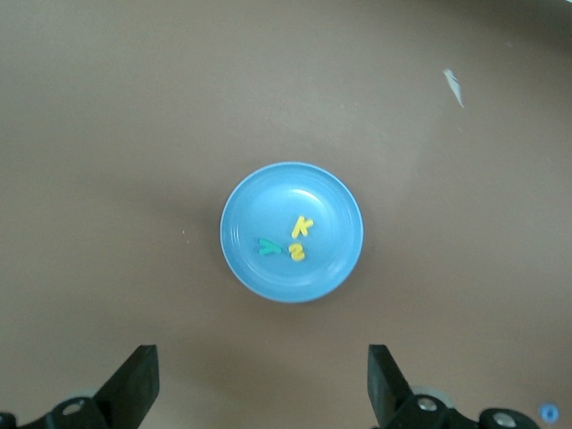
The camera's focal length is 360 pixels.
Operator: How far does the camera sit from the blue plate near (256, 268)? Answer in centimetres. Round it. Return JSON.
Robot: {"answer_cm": 51}
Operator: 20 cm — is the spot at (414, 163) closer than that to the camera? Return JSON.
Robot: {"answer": false}
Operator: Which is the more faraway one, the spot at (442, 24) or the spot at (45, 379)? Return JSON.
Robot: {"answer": "spot at (45, 379)"}
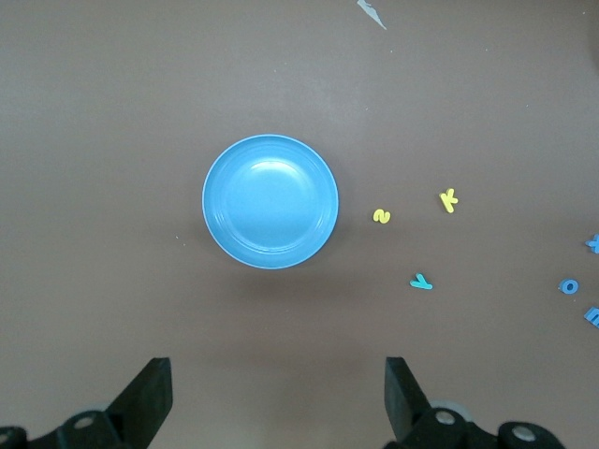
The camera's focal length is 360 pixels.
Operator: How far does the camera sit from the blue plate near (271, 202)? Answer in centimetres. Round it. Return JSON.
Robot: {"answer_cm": 55}
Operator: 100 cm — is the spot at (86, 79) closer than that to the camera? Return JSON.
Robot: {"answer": true}
